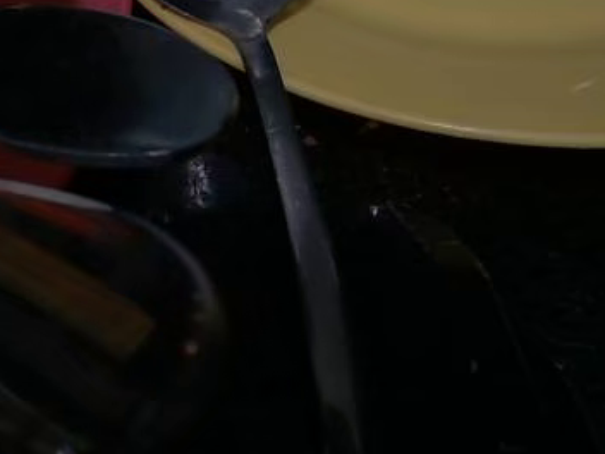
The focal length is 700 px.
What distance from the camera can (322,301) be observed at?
9.4 centimetres

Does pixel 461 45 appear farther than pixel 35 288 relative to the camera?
Yes

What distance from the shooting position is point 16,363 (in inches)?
2.82

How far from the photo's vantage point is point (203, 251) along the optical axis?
107mm

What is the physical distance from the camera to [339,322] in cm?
9.0

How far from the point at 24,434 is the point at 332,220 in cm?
5.7

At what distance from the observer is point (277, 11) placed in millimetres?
144

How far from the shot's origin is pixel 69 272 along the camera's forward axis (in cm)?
7.5

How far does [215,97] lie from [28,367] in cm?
4.2

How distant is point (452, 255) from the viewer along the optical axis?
0.094m

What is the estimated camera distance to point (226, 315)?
0.312ft

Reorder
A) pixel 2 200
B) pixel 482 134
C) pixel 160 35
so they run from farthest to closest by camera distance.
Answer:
pixel 482 134, pixel 160 35, pixel 2 200

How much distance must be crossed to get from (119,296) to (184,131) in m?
0.023

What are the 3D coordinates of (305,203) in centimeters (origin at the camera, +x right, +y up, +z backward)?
(0.0, 0.4, -10.8)

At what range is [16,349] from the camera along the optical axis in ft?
0.236

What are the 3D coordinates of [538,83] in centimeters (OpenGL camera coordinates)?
(4.5, 2.8, -13.8)

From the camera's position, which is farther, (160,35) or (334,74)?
(334,74)

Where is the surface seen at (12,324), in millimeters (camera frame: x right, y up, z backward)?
(-30, -10, -72)

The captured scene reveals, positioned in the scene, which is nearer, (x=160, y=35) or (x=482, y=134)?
(x=160, y=35)

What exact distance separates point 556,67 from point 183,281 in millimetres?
96

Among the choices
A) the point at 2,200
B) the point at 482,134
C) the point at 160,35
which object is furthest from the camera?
the point at 482,134
